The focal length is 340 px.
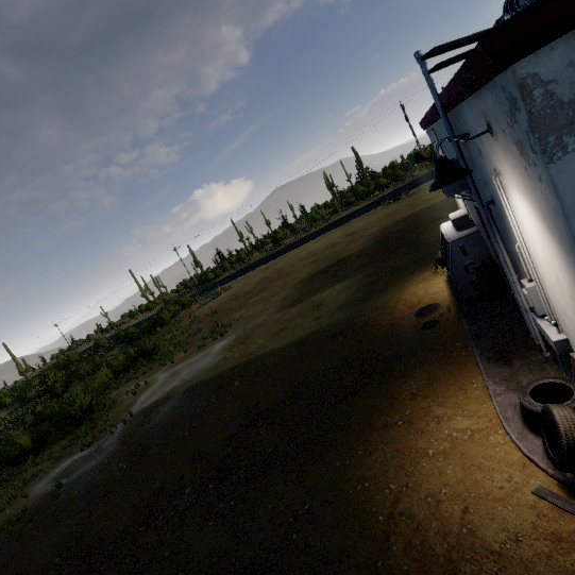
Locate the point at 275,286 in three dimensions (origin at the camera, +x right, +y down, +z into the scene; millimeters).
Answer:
(-935, -63, 24487)

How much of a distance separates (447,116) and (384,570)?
6.31 meters

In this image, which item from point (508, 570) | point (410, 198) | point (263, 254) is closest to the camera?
point (508, 570)

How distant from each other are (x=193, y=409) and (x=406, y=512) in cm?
863

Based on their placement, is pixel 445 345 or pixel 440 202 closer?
pixel 445 345

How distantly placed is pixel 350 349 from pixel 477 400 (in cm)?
425

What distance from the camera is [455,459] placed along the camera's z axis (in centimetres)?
470

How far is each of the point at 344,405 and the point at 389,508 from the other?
2.75 metres

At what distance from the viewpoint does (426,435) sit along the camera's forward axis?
5330mm

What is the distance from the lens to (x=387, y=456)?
535 cm

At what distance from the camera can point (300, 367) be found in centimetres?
1015

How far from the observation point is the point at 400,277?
12.8 m

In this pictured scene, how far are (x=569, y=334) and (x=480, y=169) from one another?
2.37 m

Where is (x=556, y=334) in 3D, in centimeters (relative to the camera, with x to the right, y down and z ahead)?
(326, 57, 436)

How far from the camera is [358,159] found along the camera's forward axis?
67.4 metres

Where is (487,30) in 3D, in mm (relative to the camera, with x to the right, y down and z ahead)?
(1440, -1867, 2557)

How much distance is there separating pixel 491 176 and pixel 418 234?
44.4 ft

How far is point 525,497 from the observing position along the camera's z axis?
3852 mm

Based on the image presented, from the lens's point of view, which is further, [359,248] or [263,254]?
[263,254]

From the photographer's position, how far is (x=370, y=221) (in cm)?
2831

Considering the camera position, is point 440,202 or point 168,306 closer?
point 440,202

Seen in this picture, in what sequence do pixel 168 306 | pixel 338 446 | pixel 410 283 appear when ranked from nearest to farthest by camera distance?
pixel 338 446, pixel 410 283, pixel 168 306

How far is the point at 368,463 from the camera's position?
5413 mm
